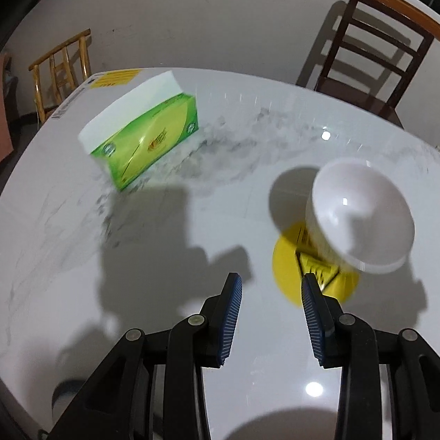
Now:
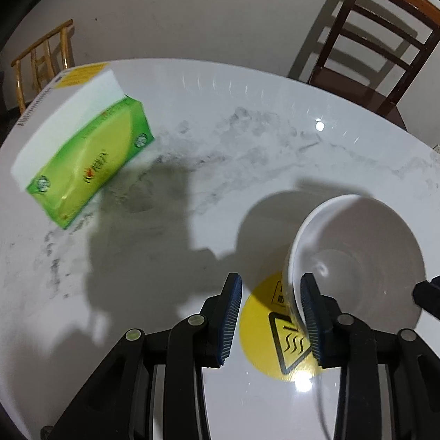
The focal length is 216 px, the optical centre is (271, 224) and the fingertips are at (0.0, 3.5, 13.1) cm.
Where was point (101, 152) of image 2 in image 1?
[164, 130]
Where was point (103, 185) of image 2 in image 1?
[158, 159]
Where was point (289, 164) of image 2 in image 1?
[305, 148]
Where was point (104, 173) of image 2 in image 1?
[161, 149]
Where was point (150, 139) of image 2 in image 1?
[196, 128]
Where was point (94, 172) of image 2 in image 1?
[155, 145]
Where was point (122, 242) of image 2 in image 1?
[175, 200]
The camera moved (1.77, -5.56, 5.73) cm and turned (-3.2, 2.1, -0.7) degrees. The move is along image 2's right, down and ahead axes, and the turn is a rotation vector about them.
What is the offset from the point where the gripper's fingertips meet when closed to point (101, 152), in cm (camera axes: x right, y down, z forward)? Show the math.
In image 1: (164, 130)
Lens distortion: too large to triangulate
Depth by eye ≈ 13.4 cm
Right of the camera ≈ -14.6 cm
Down from the camera ≈ -6.2 cm
From the fingertips = (right, down, depth) - fingertips = (-14.6, -6.2, 13.4) - (0.0, 3.5, 13.1) = (-14.6, -9.7, 0.3) cm
Would closing now pinch that exact spot? no
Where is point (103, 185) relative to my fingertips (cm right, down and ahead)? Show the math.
In image 1: (158, 159)
Lens distortion: too large to triangulate
Depth by eye ≈ 16.4 cm
Right of the camera ≈ -16.7 cm
Down from the camera ≈ -3.9 cm
From the fingertips = (right, down, depth) - fingertips = (-16.7, -3.9, 16.4) - (0.0, 3.5, 13.1) = (-16.7, -7.4, 3.3) cm
Would closing now pinch that exact spot? no
